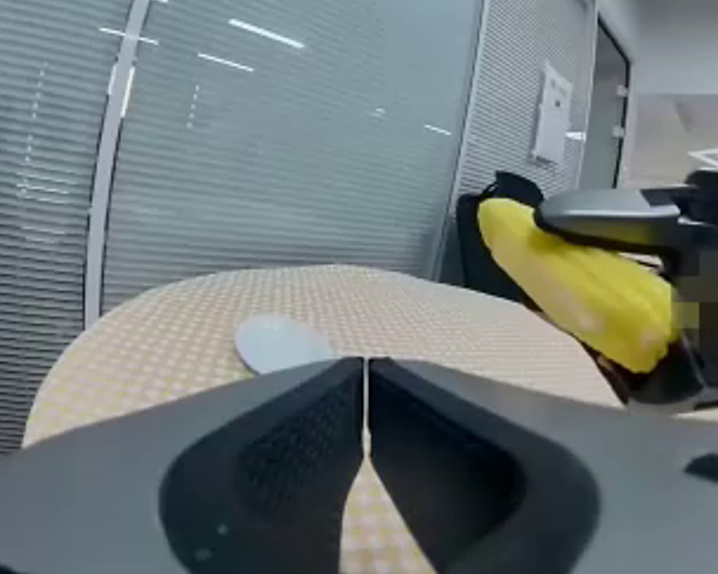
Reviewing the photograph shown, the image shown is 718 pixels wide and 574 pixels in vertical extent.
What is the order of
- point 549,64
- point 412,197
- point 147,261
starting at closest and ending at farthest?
point 147,261
point 412,197
point 549,64

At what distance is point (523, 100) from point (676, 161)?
5.999 ft

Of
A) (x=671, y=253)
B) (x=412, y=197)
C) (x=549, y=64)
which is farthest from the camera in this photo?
(x=549, y=64)

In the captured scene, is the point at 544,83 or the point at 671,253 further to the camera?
the point at 544,83

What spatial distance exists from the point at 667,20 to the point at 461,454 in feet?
11.740

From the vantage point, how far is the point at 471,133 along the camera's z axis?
46.28 inches

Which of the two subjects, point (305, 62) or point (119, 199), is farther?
point (305, 62)

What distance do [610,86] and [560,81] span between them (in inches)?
43.36

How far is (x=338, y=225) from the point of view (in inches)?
39.94

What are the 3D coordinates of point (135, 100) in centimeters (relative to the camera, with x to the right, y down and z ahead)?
(-47.8, -36.9, 60.2)

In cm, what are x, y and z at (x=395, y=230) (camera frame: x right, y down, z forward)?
(12.0, -18.1, 114.6)

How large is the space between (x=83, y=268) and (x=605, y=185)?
9.935ft

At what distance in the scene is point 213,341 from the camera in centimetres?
46.5

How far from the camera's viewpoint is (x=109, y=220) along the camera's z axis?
67.5cm

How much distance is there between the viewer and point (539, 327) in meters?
0.756

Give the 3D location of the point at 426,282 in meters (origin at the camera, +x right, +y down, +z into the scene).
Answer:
(0.180, -0.010, 0.961)

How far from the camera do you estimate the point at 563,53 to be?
1394 mm

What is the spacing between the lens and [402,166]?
106.8cm

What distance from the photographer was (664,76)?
1915 millimetres

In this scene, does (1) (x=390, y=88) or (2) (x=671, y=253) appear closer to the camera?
(2) (x=671, y=253)

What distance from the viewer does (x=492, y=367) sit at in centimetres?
55.7

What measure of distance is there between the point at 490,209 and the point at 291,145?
2.405 feet

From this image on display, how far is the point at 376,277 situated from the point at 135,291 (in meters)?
0.585
